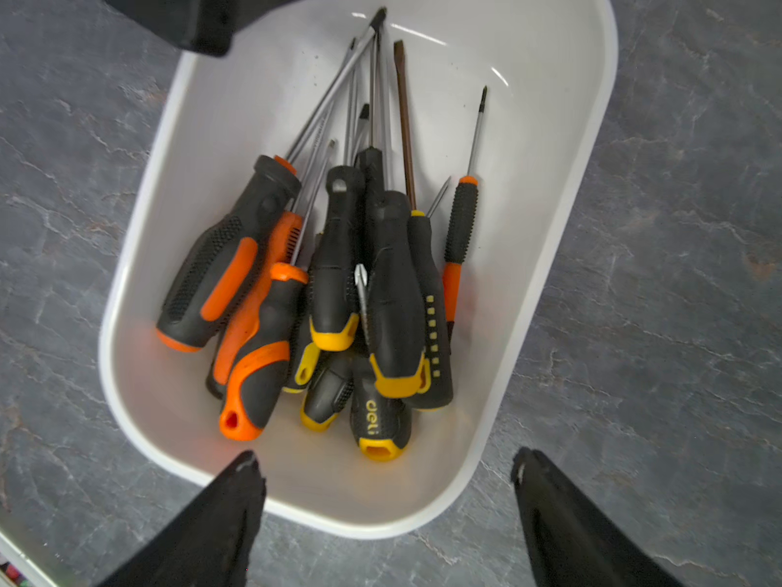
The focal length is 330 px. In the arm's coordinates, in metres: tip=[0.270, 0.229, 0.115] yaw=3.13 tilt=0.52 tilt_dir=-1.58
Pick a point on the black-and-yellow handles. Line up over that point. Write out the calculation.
Black-and-yellow handles: at (380, 422)
Going straight down, the gripper lands at: (387, 404)
Gap right in the picture ≈ -0.004 m
Gap up in the picture ≈ -0.009 m
Picture right, in the arm's axes = (cos(yaw), sin(yaw)) = (cos(3.13), sin(3.13)) = (-1.000, 0.012)
Picture up, in the arm's axes = (-sin(yaw), cos(yaw)) = (-0.012, -1.000)
Move = gap right × picture right + gap up × picture up = -0.004 × (-1.000, 0.012) + (-0.009) × (-0.012, -1.000) = (0.004, 0.009) m
Goal = tip + move = (0.270, 0.229) + (0.004, 0.009) = (0.274, 0.238) m
Length of the move = √(0.004² + 0.009²) = 0.010 m
Lined up before moving (within 0.02 m)? 0.010 < 0.02, so yes
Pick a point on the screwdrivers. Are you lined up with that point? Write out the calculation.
Screwdrivers: at (348, 284)
Going straight down, the gripper lands at: (387, 404)
Gap right in the picture ≈ -0.020 m
Gap up in the picture ≈ 0.055 m
Picture right, in the arm's axes = (cos(yaw), sin(yaw)) = (cos(3.13), sin(3.13)) = (-1.000, 0.012)
Picture up, in the arm's axes = (-sin(yaw), cos(yaw)) = (-0.012, -1.000)
Move = gap right × picture right + gap up × picture up = -0.020 × (-1.000, 0.012) + 0.055 × (-0.012, -1.000) = (0.019, -0.055) m
Goal = tip + move = (0.270, 0.229) + (0.019, -0.055) = (0.289, 0.174) m
Length of the move = √(0.019² + (-0.055)²) = 0.058 m
Lined up (within 0.02 m)? 0.058 ≥ 0.02, so no
